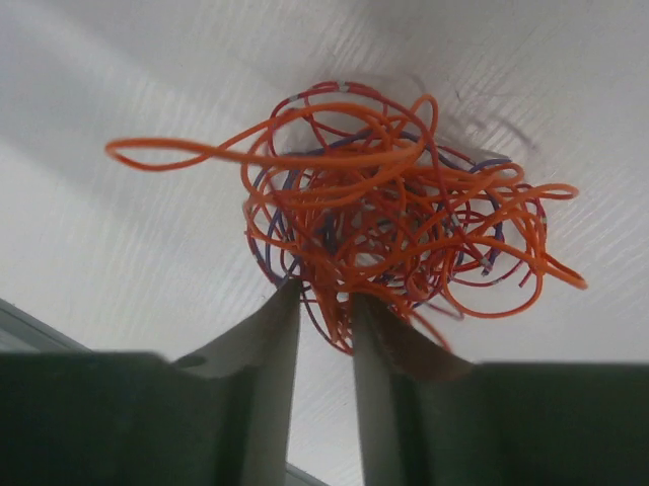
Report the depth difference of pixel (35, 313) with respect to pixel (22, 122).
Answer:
5.3 centimeters
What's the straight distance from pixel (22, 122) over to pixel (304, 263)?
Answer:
14.3 centimeters
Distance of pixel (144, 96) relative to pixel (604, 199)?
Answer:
18.9 centimeters
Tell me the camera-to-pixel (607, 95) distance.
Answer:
14.1 centimeters
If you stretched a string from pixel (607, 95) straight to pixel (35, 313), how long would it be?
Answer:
29.7 centimeters
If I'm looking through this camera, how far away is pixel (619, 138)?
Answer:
14.6 centimeters
